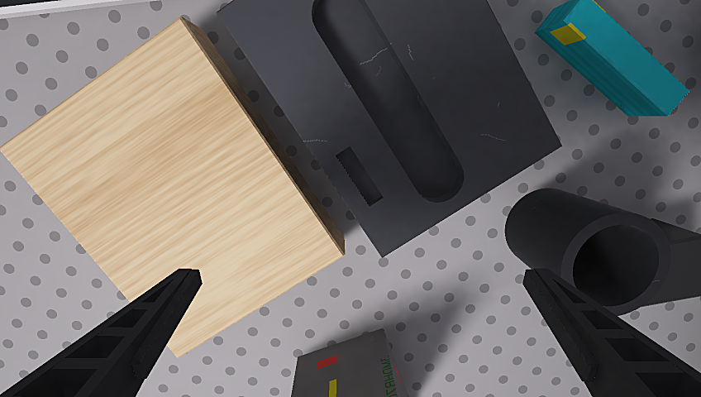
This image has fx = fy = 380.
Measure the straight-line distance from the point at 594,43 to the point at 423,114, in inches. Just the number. 3.0
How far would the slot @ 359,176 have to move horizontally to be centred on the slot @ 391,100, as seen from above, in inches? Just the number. 1.0
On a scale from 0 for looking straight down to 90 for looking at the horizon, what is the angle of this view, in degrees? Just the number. 13
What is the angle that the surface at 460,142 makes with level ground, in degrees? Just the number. 0
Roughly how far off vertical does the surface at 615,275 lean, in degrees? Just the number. 1
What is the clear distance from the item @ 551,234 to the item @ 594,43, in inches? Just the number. 1.6
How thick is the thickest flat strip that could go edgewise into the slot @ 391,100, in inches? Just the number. 0.7
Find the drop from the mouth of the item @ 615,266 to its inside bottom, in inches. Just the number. 1.7
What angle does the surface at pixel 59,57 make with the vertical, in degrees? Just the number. 90
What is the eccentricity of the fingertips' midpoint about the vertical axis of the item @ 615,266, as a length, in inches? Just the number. 3.7
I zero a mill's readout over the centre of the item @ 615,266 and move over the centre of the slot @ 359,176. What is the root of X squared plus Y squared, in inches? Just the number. 3.8
